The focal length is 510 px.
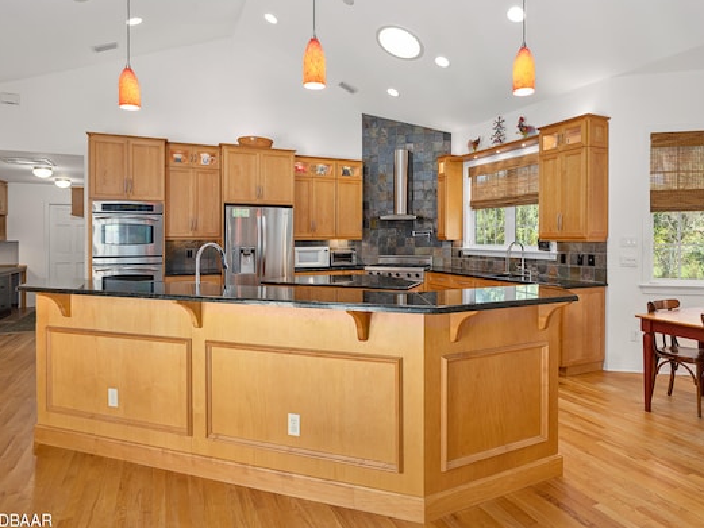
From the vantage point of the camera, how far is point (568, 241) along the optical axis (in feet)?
16.6

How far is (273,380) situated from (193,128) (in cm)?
489

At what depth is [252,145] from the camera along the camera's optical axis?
6496 millimetres

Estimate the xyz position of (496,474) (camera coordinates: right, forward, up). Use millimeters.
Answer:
(737, 2568, -1072)

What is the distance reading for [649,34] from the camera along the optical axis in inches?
161

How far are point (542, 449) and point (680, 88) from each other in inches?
153

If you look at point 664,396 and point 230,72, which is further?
point 230,72

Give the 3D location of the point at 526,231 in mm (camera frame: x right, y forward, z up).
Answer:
(2130, 6109, 396)

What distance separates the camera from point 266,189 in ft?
21.6

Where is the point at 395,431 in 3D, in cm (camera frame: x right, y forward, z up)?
(21, 240, -79)

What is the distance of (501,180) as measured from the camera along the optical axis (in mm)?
6321

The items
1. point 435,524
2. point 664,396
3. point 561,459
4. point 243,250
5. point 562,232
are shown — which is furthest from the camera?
point 243,250

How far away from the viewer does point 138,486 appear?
274 centimetres

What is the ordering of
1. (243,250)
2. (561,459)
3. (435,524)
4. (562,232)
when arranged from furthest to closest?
(243,250)
(562,232)
(561,459)
(435,524)

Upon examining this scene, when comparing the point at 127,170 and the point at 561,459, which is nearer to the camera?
the point at 561,459

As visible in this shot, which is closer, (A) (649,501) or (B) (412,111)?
(A) (649,501)

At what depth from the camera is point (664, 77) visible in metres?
4.69

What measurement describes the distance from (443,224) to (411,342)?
492 cm

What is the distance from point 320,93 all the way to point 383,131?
1.04m

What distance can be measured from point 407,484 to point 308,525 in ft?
1.59

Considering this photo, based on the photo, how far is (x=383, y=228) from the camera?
759 cm

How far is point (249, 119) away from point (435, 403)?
5.57m

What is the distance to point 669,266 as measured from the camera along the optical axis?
4866 mm
